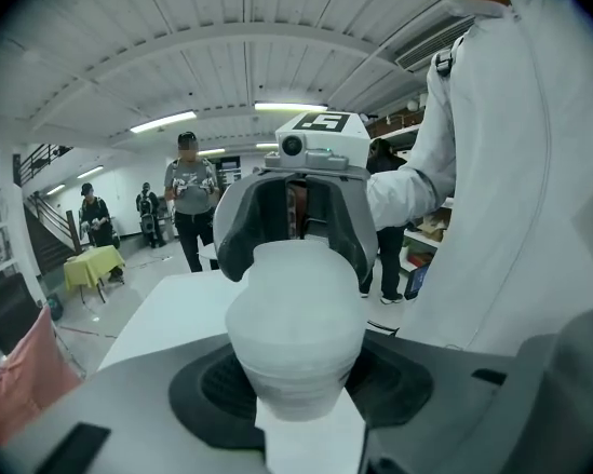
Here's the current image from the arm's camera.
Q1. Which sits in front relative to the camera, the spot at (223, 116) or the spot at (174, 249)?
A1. Pretty sure it's the spot at (223, 116).

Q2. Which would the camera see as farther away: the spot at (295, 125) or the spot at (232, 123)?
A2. The spot at (232, 123).

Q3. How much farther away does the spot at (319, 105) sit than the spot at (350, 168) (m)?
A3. 2.50 metres.

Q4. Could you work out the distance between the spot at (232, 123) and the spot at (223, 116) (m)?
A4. About 1.03 metres, straight-line.

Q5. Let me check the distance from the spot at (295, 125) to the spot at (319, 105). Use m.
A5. Straight line: 3.46 metres.

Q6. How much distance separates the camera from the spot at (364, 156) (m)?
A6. 0.16 metres, roughly.

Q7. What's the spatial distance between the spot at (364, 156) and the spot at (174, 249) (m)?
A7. Around 4.88 metres, point to point.

